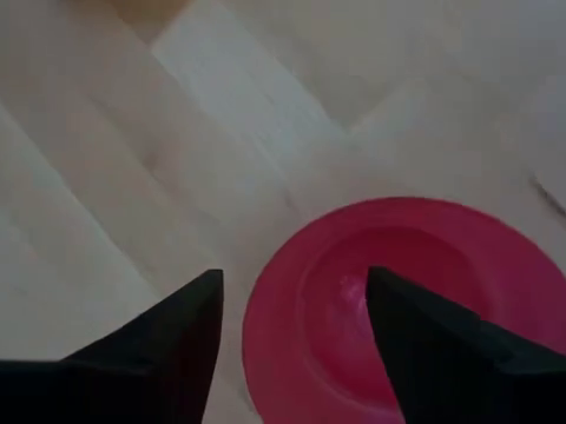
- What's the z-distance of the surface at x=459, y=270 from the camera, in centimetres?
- 16.6 centimetres
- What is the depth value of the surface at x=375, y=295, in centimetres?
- 9.8 centimetres
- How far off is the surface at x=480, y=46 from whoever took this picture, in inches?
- 6.2 inches
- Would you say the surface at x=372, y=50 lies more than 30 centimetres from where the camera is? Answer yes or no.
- no
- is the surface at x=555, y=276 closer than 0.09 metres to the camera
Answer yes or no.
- no
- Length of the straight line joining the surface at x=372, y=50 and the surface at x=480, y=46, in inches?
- 1.6 inches
